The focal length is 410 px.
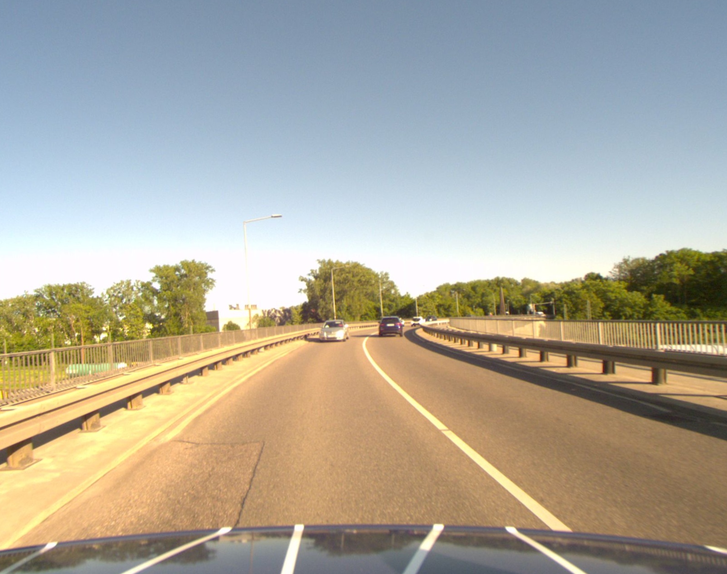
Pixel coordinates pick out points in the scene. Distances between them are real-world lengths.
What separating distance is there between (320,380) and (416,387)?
2612mm

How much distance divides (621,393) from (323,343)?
19.2 m

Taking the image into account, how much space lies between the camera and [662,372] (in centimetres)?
781

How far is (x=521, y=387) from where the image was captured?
9.58 m

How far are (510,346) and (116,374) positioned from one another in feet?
42.0

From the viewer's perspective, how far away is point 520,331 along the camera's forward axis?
20.7 m

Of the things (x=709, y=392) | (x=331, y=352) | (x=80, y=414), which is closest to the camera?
(x=80, y=414)

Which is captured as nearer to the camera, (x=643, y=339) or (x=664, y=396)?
(x=664, y=396)

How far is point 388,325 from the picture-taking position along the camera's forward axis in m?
29.9

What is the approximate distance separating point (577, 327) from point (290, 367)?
10.3m

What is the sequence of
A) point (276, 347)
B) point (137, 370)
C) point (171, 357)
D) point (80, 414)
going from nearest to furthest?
point (80, 414)
point (137, 370)
point (171, 357)
point (276, 347)

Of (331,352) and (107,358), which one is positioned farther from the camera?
(331,352)

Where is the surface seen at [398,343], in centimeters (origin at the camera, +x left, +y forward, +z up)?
(-193, 2493, -334)

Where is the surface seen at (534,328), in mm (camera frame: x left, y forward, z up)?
(-7186, 19132, -1834)

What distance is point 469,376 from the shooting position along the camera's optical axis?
1129 centimetres

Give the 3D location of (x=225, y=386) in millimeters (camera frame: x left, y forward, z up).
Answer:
(3377, 9441, -2380)

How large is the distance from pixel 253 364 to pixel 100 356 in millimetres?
5174

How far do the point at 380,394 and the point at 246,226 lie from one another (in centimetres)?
2219

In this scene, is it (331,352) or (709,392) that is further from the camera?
(331,352)

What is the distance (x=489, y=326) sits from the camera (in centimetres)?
2568

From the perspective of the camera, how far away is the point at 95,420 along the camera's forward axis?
448 centimetres

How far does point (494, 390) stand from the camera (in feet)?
29.8

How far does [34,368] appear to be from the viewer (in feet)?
24.2
